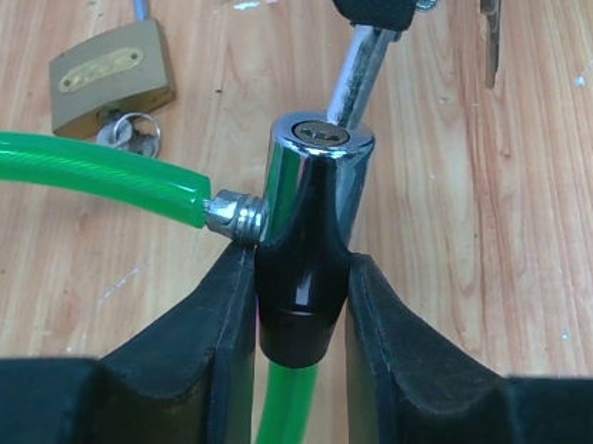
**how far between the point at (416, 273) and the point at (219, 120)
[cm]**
13

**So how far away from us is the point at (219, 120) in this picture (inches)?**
12

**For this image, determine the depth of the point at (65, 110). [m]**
0.32

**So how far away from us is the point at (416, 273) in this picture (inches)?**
10

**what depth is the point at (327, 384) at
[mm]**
253

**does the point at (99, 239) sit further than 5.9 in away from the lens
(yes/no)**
yes

